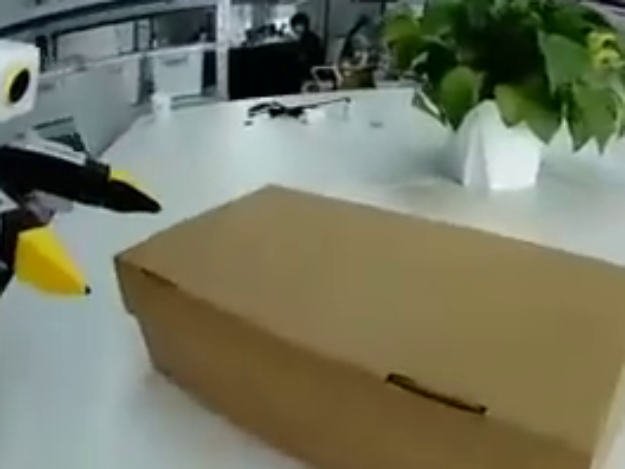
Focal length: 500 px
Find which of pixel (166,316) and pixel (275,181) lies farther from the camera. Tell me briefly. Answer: The more distant is pixel (275,181).
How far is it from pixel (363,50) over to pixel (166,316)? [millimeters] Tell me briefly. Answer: About 6134 millimetres apart.
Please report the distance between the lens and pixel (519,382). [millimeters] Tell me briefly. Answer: Looks like 165 millimetres.
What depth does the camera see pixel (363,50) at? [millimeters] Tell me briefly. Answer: About 5934 millimetres.
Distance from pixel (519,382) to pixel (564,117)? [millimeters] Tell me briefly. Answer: 496 millimetres
